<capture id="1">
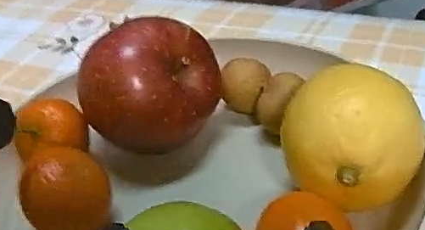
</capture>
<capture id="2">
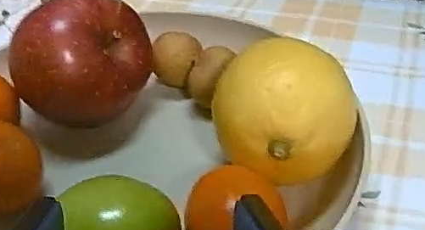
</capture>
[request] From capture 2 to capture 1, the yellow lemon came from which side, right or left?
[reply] Left
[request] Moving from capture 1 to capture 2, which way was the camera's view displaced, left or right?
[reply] Right
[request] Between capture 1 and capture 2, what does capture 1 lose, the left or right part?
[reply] Right
